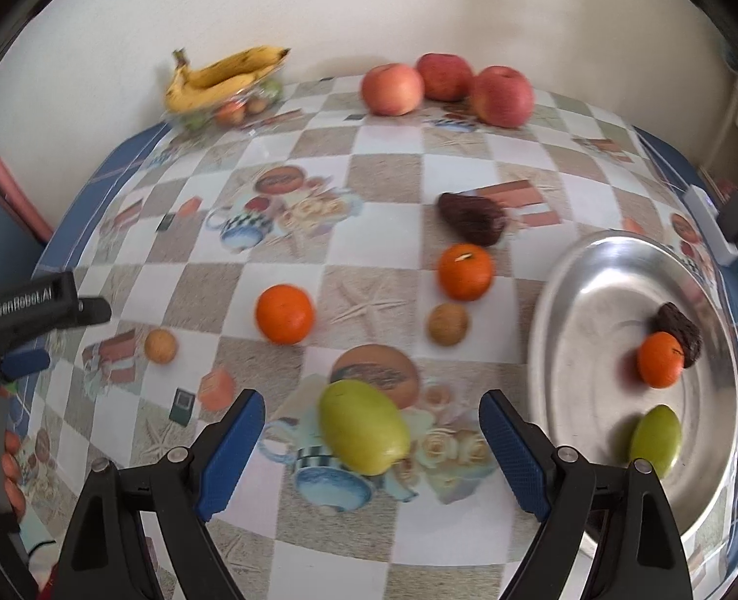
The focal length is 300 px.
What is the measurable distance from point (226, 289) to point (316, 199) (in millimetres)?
103

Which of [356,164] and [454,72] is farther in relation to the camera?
[454,72]

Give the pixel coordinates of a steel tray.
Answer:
(581, 328)

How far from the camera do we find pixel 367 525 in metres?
0.127

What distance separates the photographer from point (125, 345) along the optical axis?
7.66 inches

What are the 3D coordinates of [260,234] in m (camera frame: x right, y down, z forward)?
(-0.088, -0.054, 0.229)

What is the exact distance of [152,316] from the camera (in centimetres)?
20.5

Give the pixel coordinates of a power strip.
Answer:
[708,221]

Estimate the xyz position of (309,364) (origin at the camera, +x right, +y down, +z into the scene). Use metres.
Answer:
(-0.036, 0.038, 0.175)

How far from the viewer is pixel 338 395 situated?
0.448ft

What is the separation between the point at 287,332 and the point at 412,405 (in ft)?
0.264

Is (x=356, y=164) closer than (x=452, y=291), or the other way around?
(x=452, y=291)

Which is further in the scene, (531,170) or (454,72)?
(454,72)

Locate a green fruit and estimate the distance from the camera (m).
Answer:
(364, 426), 0.125 m

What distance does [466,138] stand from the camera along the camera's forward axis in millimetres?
260

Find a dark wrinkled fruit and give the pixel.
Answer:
(679, 328)

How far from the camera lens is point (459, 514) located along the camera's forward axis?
124 mm

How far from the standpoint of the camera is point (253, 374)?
0.174 metres

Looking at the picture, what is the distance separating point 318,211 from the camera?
23.2cm

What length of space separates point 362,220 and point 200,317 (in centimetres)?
14.4

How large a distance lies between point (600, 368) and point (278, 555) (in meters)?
0.231
